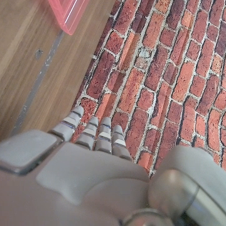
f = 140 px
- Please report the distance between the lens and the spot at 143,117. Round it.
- The spot at 143,117 sits about 55 centimeters away.
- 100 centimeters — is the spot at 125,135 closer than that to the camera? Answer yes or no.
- yes
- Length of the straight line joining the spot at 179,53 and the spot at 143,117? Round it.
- I get 33 centimeters.
